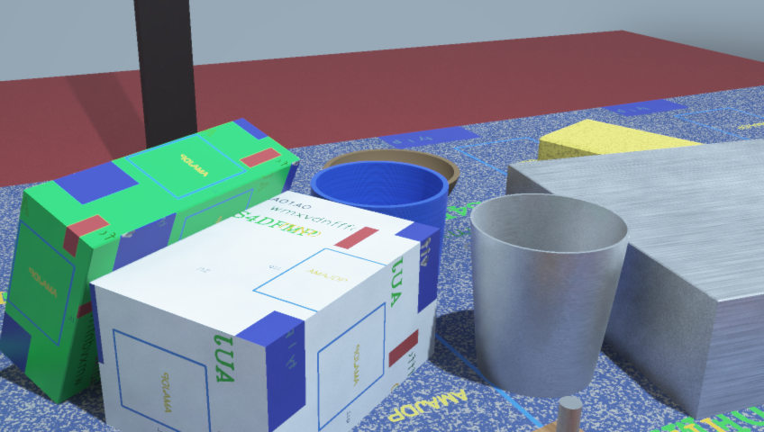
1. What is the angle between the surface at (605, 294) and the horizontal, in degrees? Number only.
84
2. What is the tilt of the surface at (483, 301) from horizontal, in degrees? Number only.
84
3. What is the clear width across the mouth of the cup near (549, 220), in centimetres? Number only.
6.1
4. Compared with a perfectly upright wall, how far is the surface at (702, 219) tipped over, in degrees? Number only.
90
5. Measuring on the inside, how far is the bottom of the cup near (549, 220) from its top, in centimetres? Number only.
6.4
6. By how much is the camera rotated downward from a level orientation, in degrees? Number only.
22
